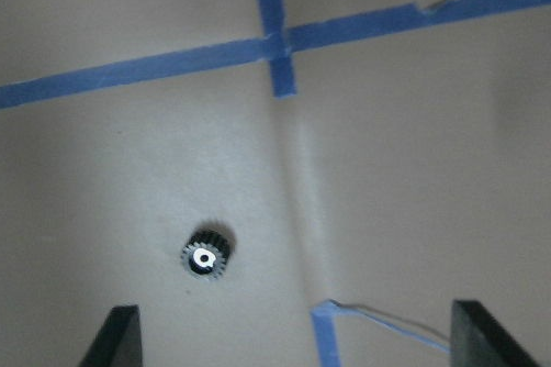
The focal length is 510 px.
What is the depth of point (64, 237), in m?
0.252
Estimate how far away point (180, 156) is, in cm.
22.9
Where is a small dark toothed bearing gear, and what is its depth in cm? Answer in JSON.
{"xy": [206, 251], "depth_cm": 23.5}
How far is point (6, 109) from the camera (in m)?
0.235
